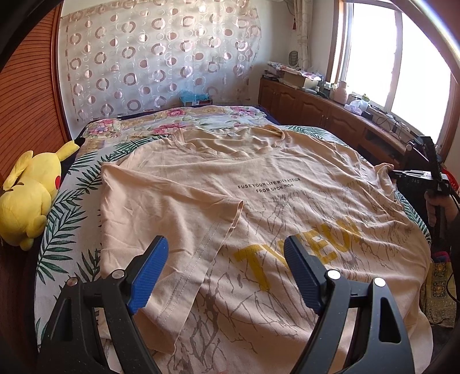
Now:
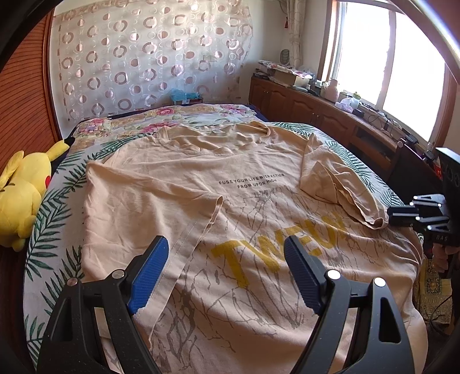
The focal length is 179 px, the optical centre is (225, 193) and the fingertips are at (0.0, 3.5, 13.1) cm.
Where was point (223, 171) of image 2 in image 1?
[241, 175]
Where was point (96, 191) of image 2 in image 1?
[113, 194]
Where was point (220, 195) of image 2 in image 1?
[240, 199]
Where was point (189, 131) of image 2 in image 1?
[205, 134]
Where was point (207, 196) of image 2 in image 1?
[227, 201]
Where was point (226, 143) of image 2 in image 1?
[242, 147]
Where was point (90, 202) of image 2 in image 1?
[107, 205]
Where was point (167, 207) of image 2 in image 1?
[187, 212]
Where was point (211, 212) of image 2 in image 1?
[232, 216]
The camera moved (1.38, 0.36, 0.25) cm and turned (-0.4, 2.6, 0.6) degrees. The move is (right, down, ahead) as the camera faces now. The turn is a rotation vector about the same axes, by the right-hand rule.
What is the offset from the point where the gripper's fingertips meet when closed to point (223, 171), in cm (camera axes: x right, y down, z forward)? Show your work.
Match in image 1: (241, 175)
Lens distortion: small
Corrected for the turn = (241, 175) rotated by (0.4, -2.6, -0.6) degrees = (233, 174)
Parallax in x = 233 - 223 = 10 px
Pixels from centre = 233 - 225 = 8 px
Depth = (focal length · move right - pixels from centre · move ahead) / parallax = (179 · 1.38 - 8 · 0.25) / 10 = (247.02 - 2) / 10 = 245.02 / 10 = 24.5 cm
Right of the camera = (x - centre x) · depth / focal length = (223 - 225) · 24.5 / 179 = -0.3 cm
Down from the camera = (y - centre y) · depth / focal length = (171 - 193) · 24.5 / 179 = -3.0 cm
Offset = (right, down, depth) - fingertips = (-0.3, -3.0, 24.5) - (0.0, 3.5, 13.1) = (-0.3, -6.5, 11.4) cm
Between the fingers? no
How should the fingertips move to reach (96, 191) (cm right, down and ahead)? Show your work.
Match in image 1: (113, 194)
Lens distortion: too large to triangulate
Depth ≈ 16.9 cm
Right of the camera ≈ -15.2 cm
Down from the camera ≈ -0.2 cm
Offset = (right, down, depth) - fingertips = (-15.2, -0.2, 16.9) - (0.0, 3.5, 13.1) = (-15.2, -3.7, 3.8) cm
Between the fingers? no
